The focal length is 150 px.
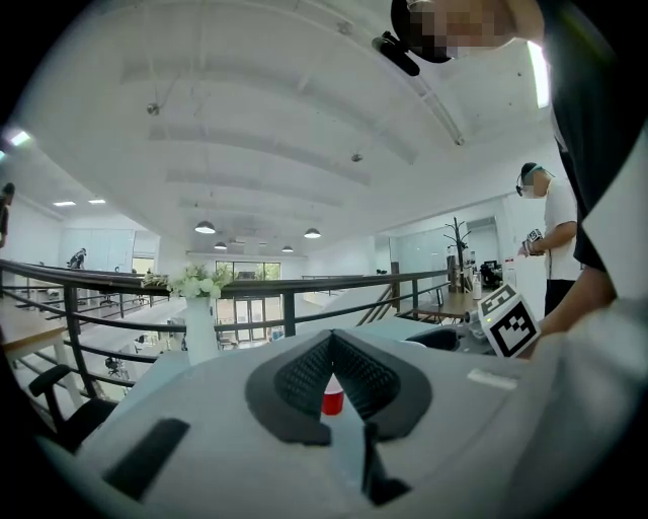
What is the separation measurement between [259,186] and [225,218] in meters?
2.157

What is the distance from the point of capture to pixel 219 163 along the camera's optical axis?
2.917m

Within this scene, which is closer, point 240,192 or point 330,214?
point 240,192

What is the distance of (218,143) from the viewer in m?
2.297

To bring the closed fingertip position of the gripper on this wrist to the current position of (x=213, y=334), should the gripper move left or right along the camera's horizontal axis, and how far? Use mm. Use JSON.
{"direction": "left", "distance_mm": 359}

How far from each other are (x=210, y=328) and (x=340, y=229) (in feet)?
17.609

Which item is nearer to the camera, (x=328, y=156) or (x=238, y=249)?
(x=328, y=156)

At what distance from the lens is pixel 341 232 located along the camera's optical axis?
216.16 inches

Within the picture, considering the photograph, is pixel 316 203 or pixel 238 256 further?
pixel 238 256

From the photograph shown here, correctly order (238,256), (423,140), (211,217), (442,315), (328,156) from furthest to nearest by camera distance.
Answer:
(238,256), (211,217), (328,156), (423,140), (442,315)

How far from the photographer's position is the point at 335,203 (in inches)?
211.56

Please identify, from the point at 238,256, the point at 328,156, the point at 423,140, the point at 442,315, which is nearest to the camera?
the point at 442,315

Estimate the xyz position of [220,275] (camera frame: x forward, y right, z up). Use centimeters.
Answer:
(39.1, -31.9, -5.2)

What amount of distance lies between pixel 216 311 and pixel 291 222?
547.5 centimetres

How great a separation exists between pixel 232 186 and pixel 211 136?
1.586 m

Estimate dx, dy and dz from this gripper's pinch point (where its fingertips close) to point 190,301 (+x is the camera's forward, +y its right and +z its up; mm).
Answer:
(213, -383, -67)

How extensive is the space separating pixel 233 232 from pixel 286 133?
4546mm

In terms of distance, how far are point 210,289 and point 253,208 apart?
5.380m

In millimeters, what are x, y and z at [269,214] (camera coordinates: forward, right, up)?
(5274, -2168, 1572)

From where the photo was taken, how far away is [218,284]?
373mm

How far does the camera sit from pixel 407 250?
16.626ft

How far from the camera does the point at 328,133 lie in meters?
2.578

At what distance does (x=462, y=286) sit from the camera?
5.579 feet

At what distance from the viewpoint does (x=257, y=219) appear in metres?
5.593

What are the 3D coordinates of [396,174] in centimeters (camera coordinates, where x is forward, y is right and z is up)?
(362.0, 180.0, 221.3)

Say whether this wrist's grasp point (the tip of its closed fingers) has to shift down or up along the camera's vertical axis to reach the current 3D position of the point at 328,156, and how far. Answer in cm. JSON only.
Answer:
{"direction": "up", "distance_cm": 245.7}

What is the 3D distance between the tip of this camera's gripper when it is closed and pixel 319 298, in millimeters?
6122
